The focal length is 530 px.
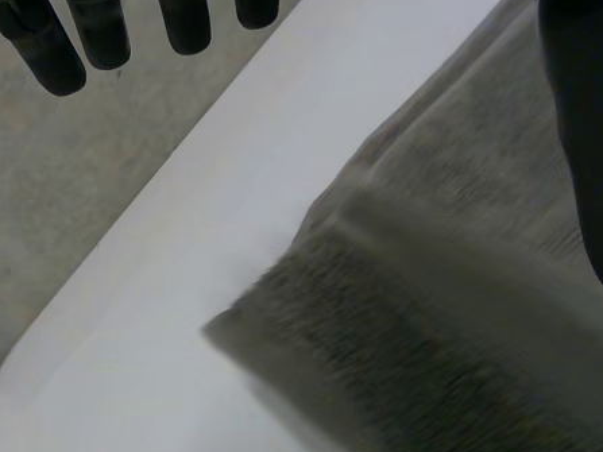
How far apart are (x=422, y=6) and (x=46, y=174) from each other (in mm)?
403

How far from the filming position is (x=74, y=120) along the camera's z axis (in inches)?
21.41

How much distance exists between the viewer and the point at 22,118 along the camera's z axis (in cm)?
52.0

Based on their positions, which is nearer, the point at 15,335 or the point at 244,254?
the point at 244,254

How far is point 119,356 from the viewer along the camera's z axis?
1.226ft

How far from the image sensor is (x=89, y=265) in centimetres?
55.5

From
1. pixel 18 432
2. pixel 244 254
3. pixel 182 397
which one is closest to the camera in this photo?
pixel 182 397

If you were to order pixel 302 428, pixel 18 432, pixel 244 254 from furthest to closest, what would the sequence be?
pixel 18 432 → pixel 244 254 → pixel 302 428

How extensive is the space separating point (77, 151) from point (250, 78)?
0.201 m

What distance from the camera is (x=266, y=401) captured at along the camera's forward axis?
0.245 meters

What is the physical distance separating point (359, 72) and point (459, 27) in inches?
3.21

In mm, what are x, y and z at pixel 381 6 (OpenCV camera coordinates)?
(67, -185, 448)

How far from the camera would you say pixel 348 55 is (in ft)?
1.415

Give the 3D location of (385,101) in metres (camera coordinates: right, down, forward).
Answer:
(0.054, -0.080, 0.347)

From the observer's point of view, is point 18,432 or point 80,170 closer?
point 18,432

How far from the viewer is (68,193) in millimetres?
559

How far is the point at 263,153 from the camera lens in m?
0.422

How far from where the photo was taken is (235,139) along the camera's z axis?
48.5 centimetres

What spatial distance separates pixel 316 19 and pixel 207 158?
182mm

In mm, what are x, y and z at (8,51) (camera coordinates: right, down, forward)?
(-286, -171, 499)

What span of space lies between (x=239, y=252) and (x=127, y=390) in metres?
0.115

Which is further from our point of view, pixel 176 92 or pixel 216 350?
pixel 176 92

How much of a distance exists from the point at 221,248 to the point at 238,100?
23.6 centimetres
